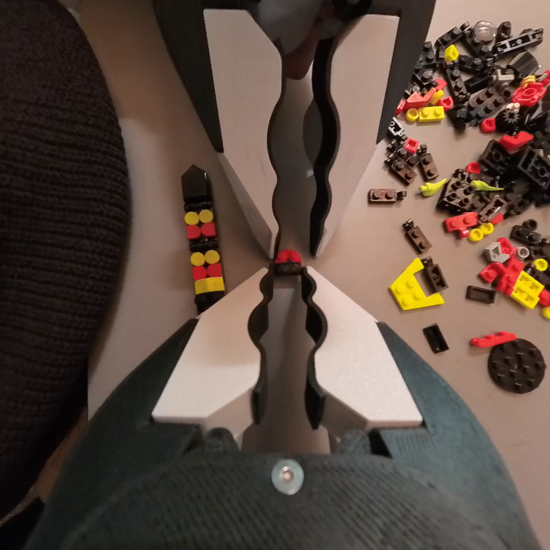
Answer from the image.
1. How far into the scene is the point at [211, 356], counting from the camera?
8.0 centimeters
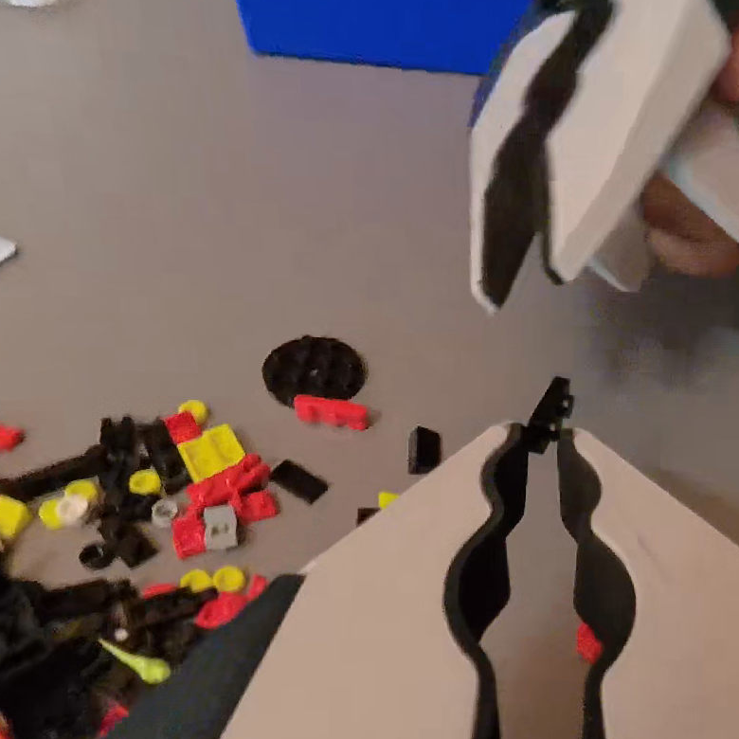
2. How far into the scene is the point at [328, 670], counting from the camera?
8.1 centimeters
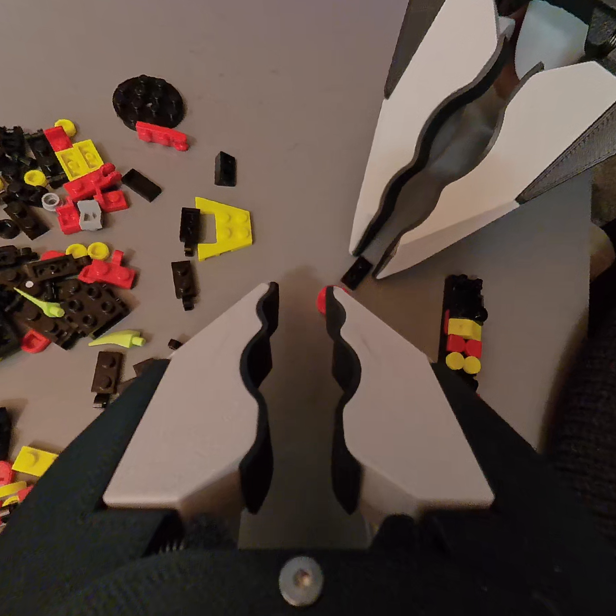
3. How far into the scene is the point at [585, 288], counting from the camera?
20.7 centimeters
